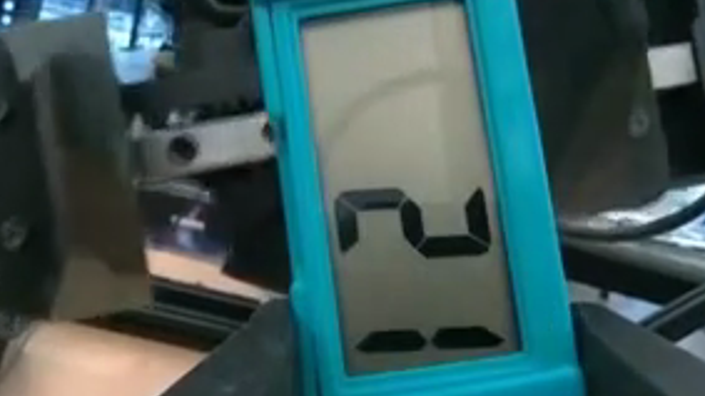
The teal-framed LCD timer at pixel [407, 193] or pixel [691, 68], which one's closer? the teal-framed LCD timer at pixel [407, 193]
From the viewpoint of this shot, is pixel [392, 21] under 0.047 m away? no
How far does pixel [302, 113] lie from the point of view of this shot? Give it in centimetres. roughly 10.6 cm
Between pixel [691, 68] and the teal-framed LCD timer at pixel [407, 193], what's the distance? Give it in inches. roughly 4.0 in
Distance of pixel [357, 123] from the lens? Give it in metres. roughly 0.107 m
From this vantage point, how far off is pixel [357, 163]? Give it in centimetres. roughly 10.7 cm
